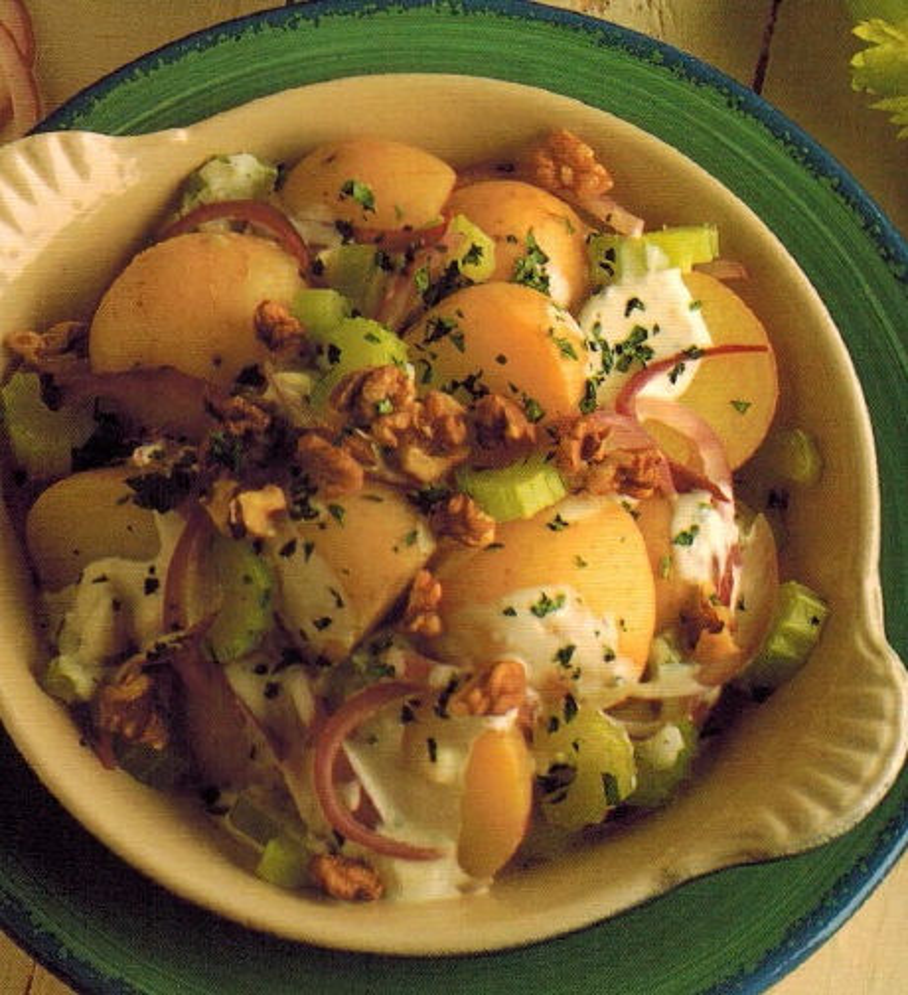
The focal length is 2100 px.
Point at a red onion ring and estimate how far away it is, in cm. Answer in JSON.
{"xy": [332, 757], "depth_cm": 43.0}
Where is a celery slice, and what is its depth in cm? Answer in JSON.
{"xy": [650, 251], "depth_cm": 47.5}
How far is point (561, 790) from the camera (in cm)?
44.2
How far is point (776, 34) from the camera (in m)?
0.588
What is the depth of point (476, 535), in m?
0.422
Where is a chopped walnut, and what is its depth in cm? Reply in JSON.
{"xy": [605, 462], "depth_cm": 43.2}
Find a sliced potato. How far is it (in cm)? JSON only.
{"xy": [553, 599], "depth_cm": 42.9}
